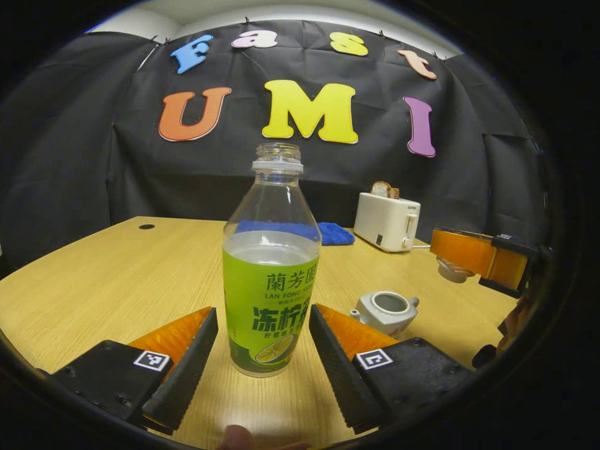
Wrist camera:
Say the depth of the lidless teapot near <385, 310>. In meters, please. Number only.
0.166
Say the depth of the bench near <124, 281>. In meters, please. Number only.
0.203
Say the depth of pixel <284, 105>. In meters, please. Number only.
0.569
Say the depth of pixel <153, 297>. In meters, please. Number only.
0.194
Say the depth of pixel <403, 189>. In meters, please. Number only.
0.679
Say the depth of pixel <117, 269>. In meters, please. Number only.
0.228
